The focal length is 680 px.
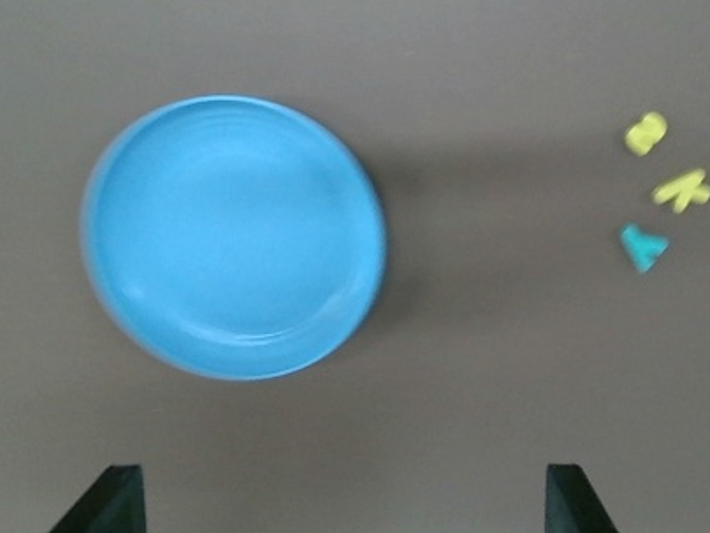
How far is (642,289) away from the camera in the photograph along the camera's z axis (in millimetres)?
476

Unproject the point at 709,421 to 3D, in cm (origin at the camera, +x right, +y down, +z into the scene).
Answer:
(26.8, 11.7, 50.7)

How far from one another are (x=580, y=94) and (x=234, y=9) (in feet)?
0.758

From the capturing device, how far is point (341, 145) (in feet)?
1.490

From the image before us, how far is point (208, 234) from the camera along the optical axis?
0.475 m

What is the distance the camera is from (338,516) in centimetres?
55.2

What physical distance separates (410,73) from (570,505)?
35.1 cm

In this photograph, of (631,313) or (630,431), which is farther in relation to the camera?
(630,431)

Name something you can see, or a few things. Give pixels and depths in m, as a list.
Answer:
- blue plate (236, 234): 0.473 m

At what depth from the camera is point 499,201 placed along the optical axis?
18.14 inches

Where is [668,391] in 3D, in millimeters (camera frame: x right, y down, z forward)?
(234, 93, 501)

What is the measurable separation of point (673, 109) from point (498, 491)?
12.32 inches

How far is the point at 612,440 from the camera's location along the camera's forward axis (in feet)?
1.695

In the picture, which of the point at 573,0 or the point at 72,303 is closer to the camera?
the point at 573,0

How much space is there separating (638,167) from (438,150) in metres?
0.137

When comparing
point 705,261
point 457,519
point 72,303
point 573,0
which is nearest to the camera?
point 573,0

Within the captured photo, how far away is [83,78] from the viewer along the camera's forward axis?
0.450 metres

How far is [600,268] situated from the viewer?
0.472 meters
